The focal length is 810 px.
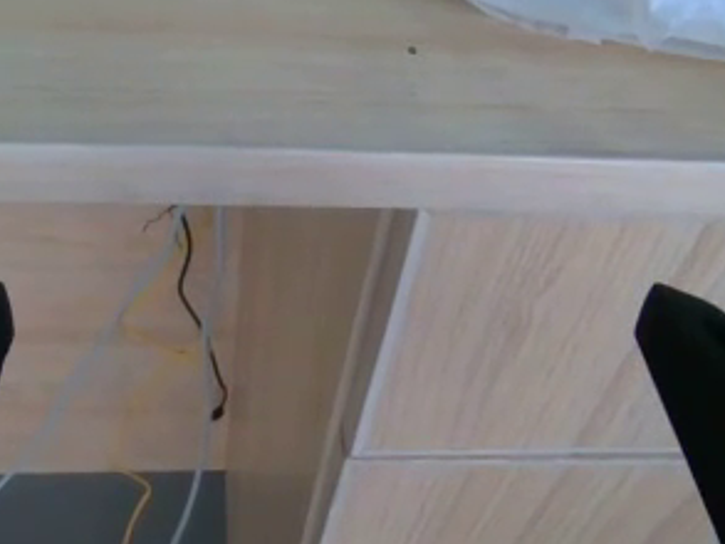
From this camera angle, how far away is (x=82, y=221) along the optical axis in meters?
0.817

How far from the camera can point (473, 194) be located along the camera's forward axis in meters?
0.235

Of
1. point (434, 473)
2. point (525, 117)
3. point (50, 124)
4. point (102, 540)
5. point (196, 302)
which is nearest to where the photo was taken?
point (50, 124)

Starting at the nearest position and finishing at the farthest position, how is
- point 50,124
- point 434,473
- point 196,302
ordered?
point 50,124 → point 434,473 → point 196,302

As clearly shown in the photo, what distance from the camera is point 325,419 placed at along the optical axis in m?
0.354

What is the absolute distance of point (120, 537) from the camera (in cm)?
106.8

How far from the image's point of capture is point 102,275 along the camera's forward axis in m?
0.870

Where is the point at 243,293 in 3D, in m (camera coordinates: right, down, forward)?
(-0.120, 0.023, 0.802)

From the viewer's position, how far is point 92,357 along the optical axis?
957mm

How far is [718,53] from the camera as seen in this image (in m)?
0.270

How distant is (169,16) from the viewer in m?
0.251

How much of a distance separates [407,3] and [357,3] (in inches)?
0.67

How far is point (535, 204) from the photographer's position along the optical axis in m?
0.241

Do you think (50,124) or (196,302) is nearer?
(50,124)

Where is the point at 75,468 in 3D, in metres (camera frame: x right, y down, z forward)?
(-0.415, 0.285, 1.111)

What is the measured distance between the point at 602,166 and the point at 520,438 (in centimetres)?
13.5

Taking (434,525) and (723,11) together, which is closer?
(723,11)

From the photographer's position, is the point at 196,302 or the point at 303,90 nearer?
the point at 303,90

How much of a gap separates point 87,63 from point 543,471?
24.6 cm

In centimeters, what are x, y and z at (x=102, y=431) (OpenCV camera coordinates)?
(-35.5, 21.9, 106.0)

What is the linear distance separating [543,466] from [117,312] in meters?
0.663

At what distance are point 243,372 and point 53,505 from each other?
0.495 meters

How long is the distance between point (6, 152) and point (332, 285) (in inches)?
6.48
